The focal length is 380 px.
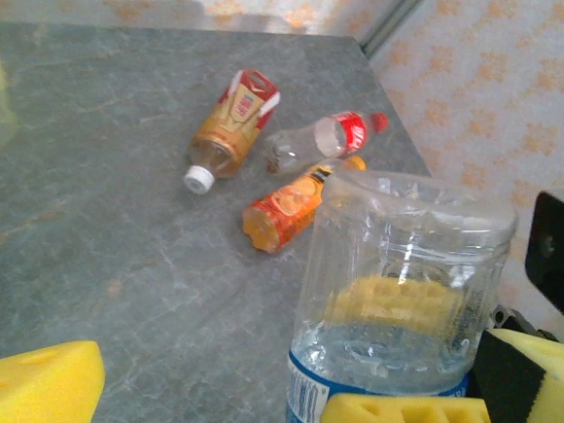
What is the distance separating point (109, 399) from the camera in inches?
13.52

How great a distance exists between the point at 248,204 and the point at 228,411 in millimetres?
237

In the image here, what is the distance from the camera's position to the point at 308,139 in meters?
0.52

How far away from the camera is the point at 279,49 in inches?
25.29

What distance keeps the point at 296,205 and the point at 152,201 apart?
16.5cm

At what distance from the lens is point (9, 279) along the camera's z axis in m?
0.34

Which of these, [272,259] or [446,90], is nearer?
[272,259]

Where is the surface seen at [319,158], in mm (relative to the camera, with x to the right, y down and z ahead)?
(51, -73, 523)

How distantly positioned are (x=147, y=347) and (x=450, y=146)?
62.0cm

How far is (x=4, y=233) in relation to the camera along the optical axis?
1.172ft

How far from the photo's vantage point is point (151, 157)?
457mm

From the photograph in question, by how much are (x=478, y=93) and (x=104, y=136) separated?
595mm

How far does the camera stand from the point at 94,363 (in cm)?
9.2

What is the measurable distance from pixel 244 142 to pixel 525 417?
1.340ft

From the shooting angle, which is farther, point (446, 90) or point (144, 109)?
point (446, 90)

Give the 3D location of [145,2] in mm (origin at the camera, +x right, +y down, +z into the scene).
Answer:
(-180, -275, 498)

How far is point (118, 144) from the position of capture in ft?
1.46

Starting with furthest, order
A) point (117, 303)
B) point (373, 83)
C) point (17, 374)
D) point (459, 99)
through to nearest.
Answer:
point (373, 83), point (459, 99), point (117, 303), point (17, 374)

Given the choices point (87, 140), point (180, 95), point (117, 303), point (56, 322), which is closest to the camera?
point (56, 322)

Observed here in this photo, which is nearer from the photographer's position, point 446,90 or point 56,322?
point 56,322

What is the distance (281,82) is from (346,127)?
146mm

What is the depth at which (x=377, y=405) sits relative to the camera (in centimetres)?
12.0

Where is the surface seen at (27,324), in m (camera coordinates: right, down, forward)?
(-0.227, 0.101, 0.338)
